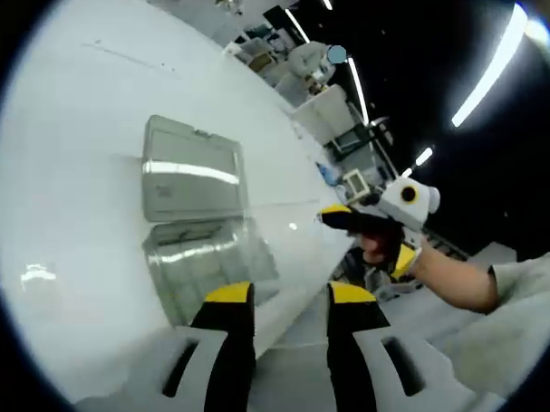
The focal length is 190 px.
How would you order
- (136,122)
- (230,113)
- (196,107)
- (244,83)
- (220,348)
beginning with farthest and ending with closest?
(244,83) → (230,113) → (196,107) → (136,122) → (220,348)

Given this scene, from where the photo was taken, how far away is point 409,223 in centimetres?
22.5

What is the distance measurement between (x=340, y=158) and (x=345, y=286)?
7.156 ft

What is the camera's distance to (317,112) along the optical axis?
3.884 feet

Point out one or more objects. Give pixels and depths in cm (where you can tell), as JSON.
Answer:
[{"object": "white table", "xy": [69, 154]}, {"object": "tray", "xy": [201, 267], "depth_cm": 22.7}]

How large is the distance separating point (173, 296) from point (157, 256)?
37mm

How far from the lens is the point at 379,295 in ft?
7.121

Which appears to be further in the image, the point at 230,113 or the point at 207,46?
the point at 207,46

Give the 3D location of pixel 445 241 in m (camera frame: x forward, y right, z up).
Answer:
(3.667, 4.636, -1.017)

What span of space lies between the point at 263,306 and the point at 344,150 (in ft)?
6.974

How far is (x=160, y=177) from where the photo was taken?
0.182 metres

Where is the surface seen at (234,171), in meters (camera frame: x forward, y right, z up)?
(0.290, -0.063, 0.053)

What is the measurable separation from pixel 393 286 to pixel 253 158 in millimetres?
2589

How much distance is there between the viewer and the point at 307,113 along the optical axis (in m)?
1.162

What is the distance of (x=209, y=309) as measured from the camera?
7.7 cm

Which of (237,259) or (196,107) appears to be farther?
(196,107)

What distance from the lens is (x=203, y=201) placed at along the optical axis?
232 mm

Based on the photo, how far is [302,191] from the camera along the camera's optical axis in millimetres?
669
